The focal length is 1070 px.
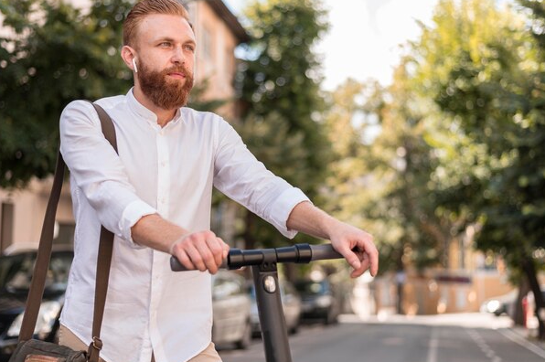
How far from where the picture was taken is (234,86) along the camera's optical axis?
3794 cm

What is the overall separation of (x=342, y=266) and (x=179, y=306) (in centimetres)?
5539

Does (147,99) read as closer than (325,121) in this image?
Yes

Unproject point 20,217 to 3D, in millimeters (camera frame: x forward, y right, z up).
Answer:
(22348, -5268, -755)

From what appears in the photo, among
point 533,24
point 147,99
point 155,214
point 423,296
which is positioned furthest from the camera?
point 423,296

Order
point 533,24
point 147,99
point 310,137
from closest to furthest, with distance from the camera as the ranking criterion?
point 147,99 < point 533,24 < point 310,137

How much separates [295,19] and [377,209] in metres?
20.6

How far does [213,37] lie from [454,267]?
35790 mm

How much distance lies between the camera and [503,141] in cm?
1781

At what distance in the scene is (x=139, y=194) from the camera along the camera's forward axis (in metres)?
2.55

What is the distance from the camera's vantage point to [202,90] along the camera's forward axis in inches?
767

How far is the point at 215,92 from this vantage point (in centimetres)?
3547

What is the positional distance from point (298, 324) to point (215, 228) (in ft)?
15.4

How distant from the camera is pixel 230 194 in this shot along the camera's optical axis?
110 inches

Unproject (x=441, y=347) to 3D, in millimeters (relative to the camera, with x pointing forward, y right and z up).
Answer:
(22291, 3520, -3482)

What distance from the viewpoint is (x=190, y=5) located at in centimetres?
3130

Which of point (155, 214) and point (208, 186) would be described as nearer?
point (155, 214)

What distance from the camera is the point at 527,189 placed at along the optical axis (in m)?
18.5

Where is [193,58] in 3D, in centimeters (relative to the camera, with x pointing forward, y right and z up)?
(254, -19, 29)

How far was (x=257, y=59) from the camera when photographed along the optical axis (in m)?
37.1

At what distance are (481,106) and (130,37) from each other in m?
21.2

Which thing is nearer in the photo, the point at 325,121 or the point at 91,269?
the point at 91,269

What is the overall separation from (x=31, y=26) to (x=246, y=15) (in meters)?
23.5
